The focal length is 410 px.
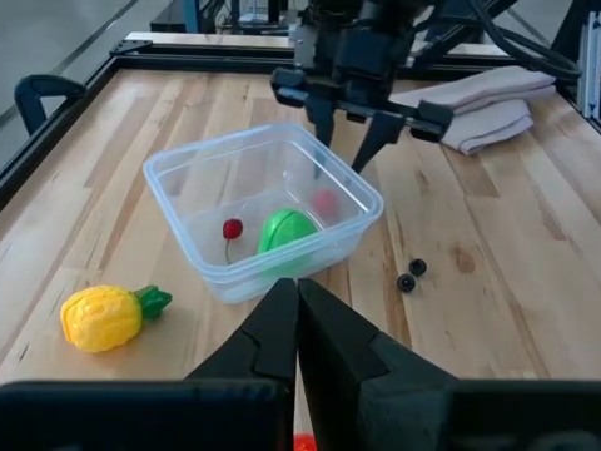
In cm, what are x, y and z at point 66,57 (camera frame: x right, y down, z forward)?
(-187.4, -135.4, 309.3)

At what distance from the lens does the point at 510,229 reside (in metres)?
0.428

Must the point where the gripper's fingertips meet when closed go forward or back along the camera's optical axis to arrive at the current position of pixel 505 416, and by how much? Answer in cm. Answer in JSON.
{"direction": "back", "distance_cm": 7.3}

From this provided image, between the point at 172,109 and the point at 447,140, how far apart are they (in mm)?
384

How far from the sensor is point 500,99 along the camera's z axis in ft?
1.945

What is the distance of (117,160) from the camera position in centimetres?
47.9

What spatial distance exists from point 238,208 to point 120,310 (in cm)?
17.5

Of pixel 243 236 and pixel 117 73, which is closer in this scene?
pixel 243 236

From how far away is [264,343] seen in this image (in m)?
0.068

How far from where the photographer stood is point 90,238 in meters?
0.380

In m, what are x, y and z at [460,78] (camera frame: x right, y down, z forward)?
(0.260, -0.241, 0.689)

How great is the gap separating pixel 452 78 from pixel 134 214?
55.4 centimetres

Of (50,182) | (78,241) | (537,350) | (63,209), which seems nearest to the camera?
(537,350)

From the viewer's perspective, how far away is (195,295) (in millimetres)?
342

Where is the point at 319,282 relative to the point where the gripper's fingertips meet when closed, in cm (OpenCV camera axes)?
(1.6, 3.0, 25.2)

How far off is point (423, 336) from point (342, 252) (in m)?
0.092

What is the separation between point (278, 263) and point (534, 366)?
20.7 centimetres

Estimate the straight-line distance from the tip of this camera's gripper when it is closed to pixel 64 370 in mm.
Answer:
260

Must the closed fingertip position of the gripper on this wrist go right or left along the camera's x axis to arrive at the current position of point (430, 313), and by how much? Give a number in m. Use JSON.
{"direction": "right", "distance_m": 0.106}

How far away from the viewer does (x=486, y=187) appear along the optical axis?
1.579 ft

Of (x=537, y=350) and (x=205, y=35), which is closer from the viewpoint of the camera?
(x=537, y=350)

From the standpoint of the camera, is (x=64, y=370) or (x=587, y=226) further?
(x=587, y=226)

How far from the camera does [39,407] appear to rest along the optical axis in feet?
0.107

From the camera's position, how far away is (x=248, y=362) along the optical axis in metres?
0.062

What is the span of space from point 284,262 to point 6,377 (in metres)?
0.220

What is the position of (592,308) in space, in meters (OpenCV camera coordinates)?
(0.246, 0.070, 0.361)

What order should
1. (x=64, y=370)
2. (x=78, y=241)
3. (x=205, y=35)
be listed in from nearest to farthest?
1. (x=64, y=370)
2. (x=78, y=241)
3. (x=205, y=35)
